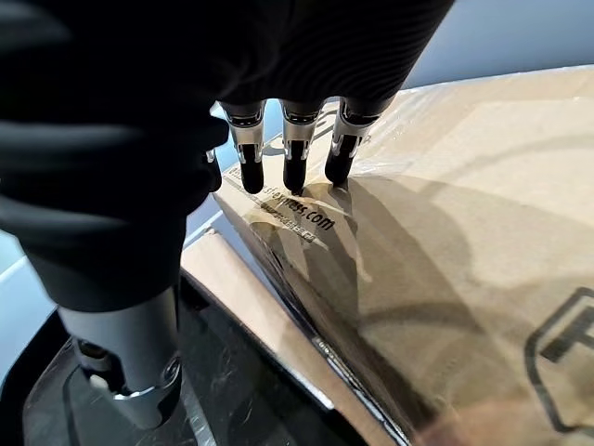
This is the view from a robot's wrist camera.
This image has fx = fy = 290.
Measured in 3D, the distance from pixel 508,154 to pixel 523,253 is 6.2 cm.
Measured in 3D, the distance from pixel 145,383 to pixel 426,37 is 11.8 cm.
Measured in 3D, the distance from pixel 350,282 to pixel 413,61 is 7.9 cm.
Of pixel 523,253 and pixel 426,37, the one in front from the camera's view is pixel 426,37.
